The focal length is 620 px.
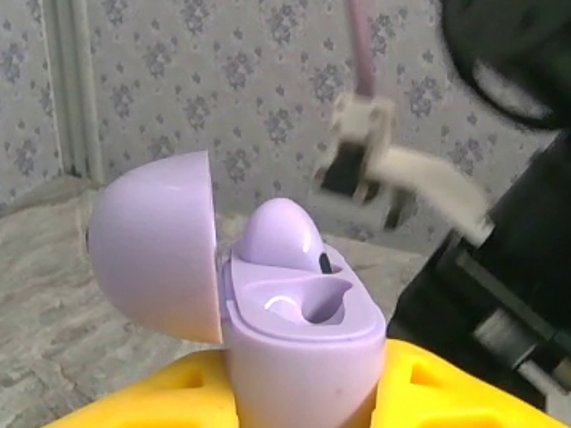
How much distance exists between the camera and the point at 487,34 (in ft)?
0.56

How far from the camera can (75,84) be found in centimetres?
84.5

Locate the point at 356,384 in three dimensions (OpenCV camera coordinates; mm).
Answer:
(8, 20, 76)

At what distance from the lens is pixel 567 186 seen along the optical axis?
0.22 metres

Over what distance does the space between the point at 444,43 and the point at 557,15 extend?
0.132ft

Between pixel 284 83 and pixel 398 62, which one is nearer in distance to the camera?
pixel 398 62

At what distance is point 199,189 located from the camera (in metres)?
0.08

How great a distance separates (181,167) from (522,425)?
0.167ft

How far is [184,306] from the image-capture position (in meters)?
0.08

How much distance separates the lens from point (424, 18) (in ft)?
2.16

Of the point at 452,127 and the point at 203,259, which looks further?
the point at 452,127

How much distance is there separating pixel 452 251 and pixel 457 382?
0.14 m

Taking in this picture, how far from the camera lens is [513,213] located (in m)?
0.23

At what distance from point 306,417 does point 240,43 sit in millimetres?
716

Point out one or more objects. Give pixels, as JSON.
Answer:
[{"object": "lilac charging case", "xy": [303, 322]}]

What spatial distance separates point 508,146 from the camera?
68.8 cm

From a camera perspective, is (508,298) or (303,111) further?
(303,111)

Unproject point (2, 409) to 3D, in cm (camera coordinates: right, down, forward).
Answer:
(-22.0, 15.1, 49.7)
